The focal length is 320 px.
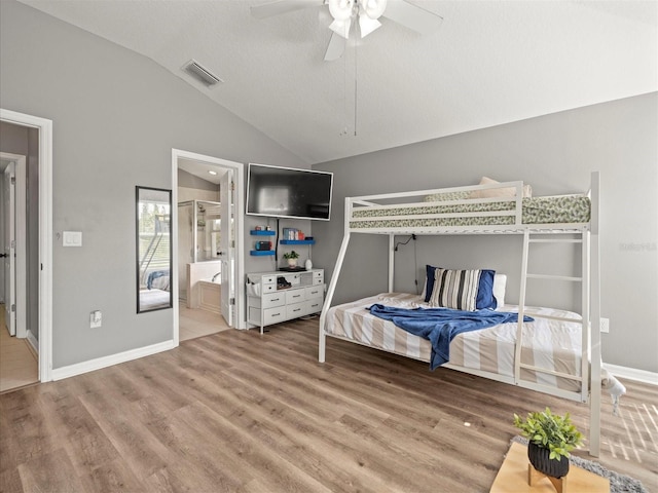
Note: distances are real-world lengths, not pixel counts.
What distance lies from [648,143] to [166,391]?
4614mm

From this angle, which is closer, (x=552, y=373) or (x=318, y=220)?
(x=552, y=373)

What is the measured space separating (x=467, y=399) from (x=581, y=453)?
28.9 inches

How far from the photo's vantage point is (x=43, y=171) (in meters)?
2.74

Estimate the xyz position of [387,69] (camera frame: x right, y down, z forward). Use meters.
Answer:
(0.55, -1.69, 3.03)

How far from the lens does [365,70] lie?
3086 mm

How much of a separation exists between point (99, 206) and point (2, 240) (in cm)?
403

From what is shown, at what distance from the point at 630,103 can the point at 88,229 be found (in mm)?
5094

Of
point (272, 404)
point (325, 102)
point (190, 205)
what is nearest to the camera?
point (272, 404)

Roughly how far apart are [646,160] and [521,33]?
5.28ft

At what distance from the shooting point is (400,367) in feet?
10.2

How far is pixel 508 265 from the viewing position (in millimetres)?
3475

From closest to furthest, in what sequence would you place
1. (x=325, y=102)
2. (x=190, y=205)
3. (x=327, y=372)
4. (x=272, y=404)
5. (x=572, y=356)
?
(x=572, y=356)
(x=272, y=404)
(x=327, y=372)
(x=325, y=102)
(x=190, y=205)

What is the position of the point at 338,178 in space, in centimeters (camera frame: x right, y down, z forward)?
(15, -107, 498)

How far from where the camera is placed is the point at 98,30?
2979 millimetres

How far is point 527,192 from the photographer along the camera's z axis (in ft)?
10.2

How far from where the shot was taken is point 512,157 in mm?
3438

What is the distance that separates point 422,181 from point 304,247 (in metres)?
2.16

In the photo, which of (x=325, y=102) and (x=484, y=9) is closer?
(x=484, y=9)

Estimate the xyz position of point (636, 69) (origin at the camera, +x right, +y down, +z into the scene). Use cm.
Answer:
(249, -143, 257)

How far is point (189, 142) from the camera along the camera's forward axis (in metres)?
3.75

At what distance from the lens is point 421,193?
9.27ft

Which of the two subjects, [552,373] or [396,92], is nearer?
[552,373]
